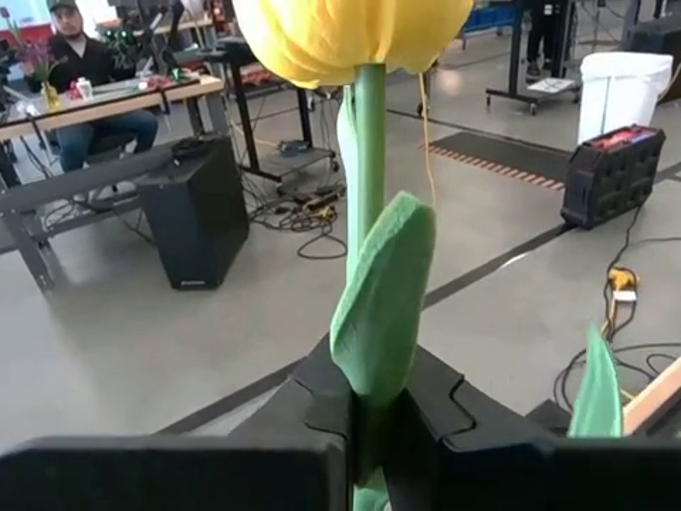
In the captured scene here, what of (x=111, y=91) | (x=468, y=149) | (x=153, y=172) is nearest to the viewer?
(x=153, y=172)

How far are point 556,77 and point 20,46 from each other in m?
4.108

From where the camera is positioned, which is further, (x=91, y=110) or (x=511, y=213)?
(x=511, y=213)

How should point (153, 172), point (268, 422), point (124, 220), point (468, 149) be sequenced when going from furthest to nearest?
point (468, 149), point (124, 220), point (153, 172), point (268, 422)

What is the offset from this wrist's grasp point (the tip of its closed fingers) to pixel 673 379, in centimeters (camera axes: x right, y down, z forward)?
(30.7, 9.7, 33.0)

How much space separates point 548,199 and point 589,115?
0.686m

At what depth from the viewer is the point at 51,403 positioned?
5.354 feet

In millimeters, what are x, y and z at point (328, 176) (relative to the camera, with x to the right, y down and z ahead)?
(-85, -540, 3170)

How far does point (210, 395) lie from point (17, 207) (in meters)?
1.399

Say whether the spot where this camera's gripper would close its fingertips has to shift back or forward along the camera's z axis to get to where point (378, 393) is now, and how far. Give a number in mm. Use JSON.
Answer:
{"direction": "back", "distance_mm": 31}

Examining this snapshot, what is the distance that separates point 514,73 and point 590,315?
2.897 m

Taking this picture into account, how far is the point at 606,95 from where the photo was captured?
106.32 inches

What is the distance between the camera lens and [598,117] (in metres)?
2.788

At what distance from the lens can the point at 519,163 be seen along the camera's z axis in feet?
9.929

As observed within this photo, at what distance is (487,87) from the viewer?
182.92 inches

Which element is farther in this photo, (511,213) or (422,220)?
(511,213)

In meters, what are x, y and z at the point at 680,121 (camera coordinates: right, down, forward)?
(2.409, -0.951, 3.337)

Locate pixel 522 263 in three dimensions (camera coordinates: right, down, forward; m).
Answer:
(0.820, 0.036, 2.101)

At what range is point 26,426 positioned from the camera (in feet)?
5.088

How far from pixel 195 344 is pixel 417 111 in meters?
3.191

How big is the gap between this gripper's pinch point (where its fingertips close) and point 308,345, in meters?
1.705

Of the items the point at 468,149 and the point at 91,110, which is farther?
the point at 468,149

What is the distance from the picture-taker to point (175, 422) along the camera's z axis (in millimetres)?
1518

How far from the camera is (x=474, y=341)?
172.0cm

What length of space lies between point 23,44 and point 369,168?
9.159 ft

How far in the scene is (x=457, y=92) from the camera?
4595mm

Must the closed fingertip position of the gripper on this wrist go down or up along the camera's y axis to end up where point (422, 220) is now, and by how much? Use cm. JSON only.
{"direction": "up", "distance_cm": 2.6}
